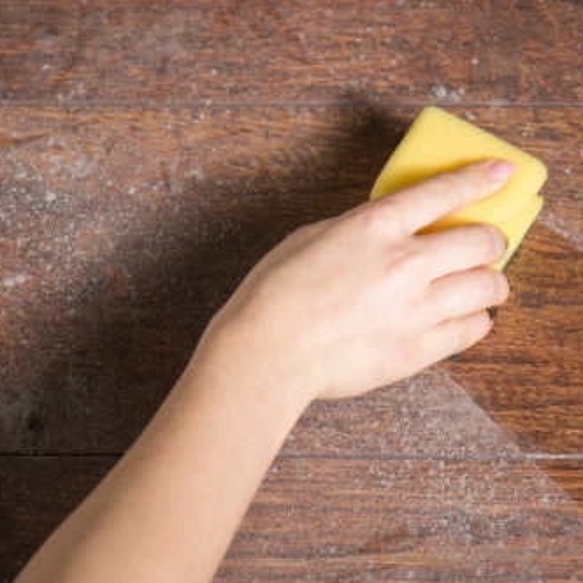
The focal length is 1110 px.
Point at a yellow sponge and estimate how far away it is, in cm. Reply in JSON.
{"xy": [459, 151], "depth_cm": 48.3}
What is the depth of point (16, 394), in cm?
50.4
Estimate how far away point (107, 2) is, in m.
0.544
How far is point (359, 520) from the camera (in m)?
0.495
